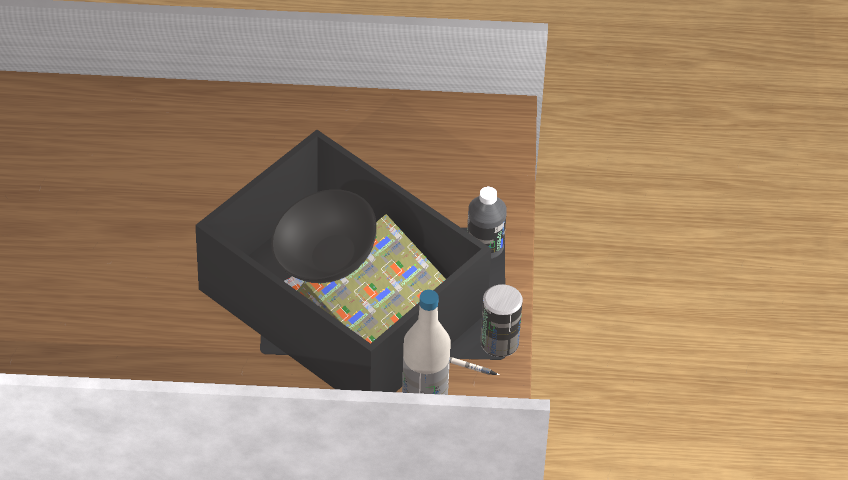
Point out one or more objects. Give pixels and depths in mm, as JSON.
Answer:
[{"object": "bowl", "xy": [324, 236], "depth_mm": 4919}, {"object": "can", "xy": [501, 320], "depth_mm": 4845}]

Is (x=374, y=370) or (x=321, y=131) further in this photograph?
(x=321, y=131)

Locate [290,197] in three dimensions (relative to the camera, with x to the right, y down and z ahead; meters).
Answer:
(-0.233, -0.074, 5.060)

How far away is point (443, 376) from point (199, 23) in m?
0.896

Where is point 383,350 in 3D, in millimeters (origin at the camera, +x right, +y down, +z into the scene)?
(-66, 181, 4744)

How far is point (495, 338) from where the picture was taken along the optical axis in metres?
4.884

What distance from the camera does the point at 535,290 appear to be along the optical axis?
588.9cm

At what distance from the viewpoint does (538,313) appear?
5850 millimetres

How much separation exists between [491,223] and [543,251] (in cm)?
97.2

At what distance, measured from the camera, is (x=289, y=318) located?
4838 mm

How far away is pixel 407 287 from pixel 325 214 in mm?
187

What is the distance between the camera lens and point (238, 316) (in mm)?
4961

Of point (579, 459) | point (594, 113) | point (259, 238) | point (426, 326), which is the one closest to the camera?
point (426, 326)

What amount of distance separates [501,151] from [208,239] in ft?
2.096

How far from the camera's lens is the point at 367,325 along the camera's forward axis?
4874 millimetres

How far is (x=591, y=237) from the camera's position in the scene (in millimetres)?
5986

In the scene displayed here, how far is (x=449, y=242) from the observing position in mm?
4918

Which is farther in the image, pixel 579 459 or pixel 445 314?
pixel 579 459
